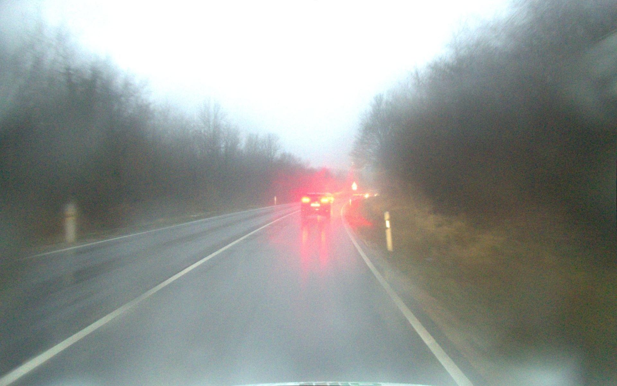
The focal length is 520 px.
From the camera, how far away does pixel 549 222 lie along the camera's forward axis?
1341cm

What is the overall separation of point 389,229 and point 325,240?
15.3 metres

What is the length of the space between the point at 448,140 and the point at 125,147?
19.5 m

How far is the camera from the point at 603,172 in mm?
11889

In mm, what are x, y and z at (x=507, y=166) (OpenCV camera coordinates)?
(6243, -727, 16701)

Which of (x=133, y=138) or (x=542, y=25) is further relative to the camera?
(x=133, y=138)

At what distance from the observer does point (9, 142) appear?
80.8 feet

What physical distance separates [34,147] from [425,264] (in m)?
20.1

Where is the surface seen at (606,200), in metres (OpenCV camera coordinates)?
(6.78, 0.23, 12.00)

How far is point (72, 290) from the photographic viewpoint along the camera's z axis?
1495cm

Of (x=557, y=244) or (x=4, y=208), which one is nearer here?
(x=557, y=244)

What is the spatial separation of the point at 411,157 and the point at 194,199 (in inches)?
1019

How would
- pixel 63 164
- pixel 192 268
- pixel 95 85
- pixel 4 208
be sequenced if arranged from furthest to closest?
pixel 95 85
pixel 63 164
pixel 4 208
pixel 192 268

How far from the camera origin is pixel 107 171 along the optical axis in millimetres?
34957

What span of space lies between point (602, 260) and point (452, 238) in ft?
24.2

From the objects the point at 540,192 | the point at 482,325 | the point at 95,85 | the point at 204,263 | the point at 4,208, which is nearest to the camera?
the point at 482,325

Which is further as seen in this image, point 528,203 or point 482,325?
point 528,203

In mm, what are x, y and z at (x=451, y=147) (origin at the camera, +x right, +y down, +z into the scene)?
(6907, -2002, 25887)

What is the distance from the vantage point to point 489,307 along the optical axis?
757cm

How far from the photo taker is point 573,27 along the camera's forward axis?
471cm

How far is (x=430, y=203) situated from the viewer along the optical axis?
28239mm

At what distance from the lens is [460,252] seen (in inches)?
554

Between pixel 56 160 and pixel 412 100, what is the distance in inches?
732
